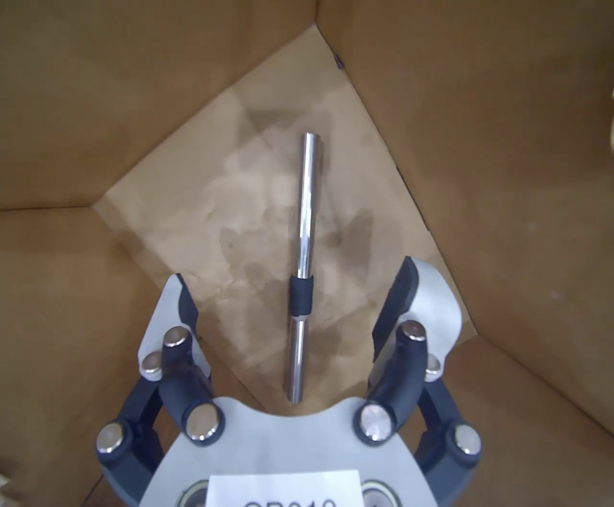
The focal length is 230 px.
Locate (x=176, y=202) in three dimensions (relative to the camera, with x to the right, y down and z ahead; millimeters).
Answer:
(-97, -40, 183)

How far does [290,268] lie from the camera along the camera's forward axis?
198 millimetres

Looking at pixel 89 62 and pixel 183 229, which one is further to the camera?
pixel 183 229

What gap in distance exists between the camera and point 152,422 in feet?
0.260

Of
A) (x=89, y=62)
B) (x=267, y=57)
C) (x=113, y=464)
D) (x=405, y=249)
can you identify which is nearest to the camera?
(x=113, y=464)

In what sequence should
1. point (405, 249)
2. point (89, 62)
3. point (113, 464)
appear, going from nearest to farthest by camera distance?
point (113, 464) < point (89, 62) < point (405, 249)

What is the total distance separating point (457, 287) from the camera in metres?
0.202

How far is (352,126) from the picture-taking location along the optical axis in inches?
6.72

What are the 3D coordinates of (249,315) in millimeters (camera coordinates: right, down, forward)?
(-44, 55, 208)

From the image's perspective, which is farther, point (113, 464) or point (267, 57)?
point (267, 57)

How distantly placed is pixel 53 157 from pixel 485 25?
198 millimetres

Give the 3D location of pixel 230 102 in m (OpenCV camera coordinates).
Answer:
(-0.050, -0.111, 0.165)

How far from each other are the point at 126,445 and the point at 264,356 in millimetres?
161

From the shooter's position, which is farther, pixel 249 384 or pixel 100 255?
pixel 249 384

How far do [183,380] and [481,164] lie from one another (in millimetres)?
143

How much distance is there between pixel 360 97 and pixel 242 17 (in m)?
0.089

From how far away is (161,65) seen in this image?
111 millimetres

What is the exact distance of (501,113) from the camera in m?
0.076

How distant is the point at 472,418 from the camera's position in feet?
0.501

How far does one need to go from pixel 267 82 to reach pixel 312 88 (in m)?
0.033

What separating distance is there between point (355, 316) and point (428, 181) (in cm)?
12.6

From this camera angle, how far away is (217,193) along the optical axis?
181 millimetres

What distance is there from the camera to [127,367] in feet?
0.459
